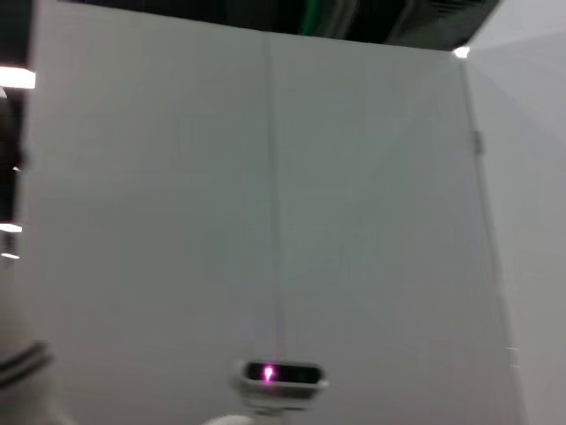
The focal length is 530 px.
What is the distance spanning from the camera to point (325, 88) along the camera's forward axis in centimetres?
93.9

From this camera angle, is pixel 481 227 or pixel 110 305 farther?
pixel 481 227

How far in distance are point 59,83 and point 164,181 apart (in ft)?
0.711

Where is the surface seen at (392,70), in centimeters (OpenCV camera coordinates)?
(18.8, -26.2, 98.3)

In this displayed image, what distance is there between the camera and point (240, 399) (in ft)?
2.550

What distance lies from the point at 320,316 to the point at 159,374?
10.02 inches

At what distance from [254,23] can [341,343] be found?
6.522 feet

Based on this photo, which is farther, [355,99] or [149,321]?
[355,99]

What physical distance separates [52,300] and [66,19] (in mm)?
439

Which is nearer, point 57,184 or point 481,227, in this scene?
point 57,184

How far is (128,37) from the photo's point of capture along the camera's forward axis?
2.855 feet

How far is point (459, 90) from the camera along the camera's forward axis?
101.0 cm

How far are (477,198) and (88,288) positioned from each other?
66.5 centimetres

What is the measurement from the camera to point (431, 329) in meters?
0.886

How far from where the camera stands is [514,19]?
0.896 m

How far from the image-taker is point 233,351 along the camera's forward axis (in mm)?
795

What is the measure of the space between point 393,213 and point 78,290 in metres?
0.511

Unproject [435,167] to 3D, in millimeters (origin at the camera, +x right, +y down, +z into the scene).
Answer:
(261, -82, 959)

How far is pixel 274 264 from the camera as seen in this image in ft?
2.764

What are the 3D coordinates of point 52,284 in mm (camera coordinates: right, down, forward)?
(-330, 99, 755)

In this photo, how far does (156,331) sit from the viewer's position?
0.774 metres
